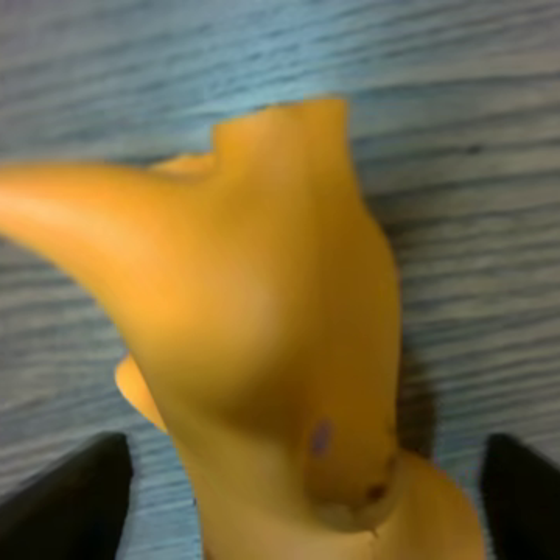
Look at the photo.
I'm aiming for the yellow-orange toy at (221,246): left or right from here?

Left

